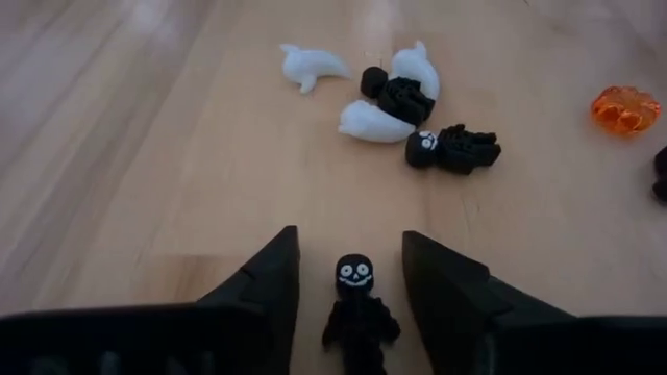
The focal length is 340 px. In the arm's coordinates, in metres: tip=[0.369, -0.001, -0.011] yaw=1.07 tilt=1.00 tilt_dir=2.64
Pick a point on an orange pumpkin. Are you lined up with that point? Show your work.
Orange pumpkin: at (625, 108)
Spot straight below the gripper: (366, 249)
Error right in the image ≈ 0.100 m
Error up in the image ≈ 0.050 m
Image right, in the arm's axes = (cos(yaw), sin(yaw)) = (cos(1.07), sin(1.07)) = (0.480, 0.877)
Image up, in the arm's axes = (-sin(yaw), cos(yaw)) = (-0.877, 0.480)
Move = error right * image right + error up * image up = 0.100 * (0.480, 0.877) + 0.050 * (-0.877, 0.480) = (0.004, 0.112) m
Goal = tip + move = (0.369, -0.001) + (0.004, 0.112) = (0.373, 0.111) m
Length of the move = sqrt(0.004^2 + 0.112^2) = 0.112 m
Lined up (within 0.02 m)? 0.112 >= 0.02, so no
